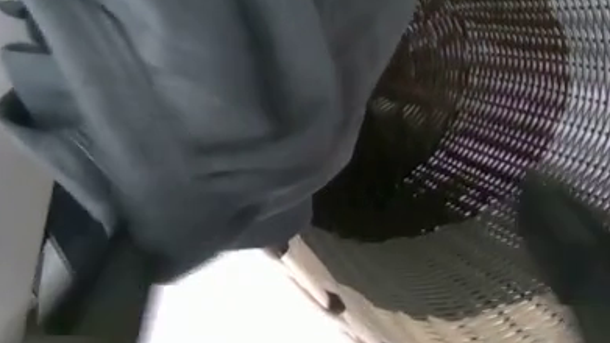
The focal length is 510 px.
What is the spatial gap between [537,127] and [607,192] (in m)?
0.118

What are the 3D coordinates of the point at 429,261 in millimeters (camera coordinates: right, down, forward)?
(120, 86, 482)

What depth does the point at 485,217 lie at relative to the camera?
55.5 centimetres

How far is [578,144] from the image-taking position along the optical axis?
55.3 centimetres

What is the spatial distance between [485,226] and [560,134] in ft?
0.475

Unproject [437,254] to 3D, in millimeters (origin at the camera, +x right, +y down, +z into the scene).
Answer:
(131, 83, 497)

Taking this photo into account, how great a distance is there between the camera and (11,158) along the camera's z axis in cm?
29.5

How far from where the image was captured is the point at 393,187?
66.9cm

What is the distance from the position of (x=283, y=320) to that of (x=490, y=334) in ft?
1.196

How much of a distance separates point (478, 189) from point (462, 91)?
12.7 cm

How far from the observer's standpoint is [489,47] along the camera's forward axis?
1.978 ft

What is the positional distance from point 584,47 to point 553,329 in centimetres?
32.0

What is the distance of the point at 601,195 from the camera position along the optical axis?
0.508m

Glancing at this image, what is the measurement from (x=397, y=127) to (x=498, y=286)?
29.0cm

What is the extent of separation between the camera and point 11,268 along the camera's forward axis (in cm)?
31.4

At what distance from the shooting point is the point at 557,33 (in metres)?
0.538

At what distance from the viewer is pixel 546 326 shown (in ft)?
1.155

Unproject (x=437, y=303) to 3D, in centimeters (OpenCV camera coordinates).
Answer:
(10.6, 10.6, 39.9)
